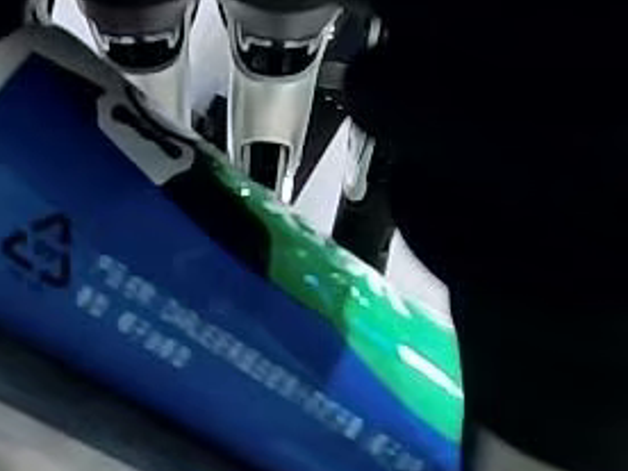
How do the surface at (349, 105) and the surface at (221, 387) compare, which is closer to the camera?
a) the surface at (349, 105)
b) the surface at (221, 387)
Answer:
a
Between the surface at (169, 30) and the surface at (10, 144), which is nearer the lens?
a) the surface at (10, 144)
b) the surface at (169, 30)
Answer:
a
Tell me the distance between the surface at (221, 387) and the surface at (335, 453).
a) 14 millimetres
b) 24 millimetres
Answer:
b
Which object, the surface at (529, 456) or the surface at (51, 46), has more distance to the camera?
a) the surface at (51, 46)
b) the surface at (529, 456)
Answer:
a
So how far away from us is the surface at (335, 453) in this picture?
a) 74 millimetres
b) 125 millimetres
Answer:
b
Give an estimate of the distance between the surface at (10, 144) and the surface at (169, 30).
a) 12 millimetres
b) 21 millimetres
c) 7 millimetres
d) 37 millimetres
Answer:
d
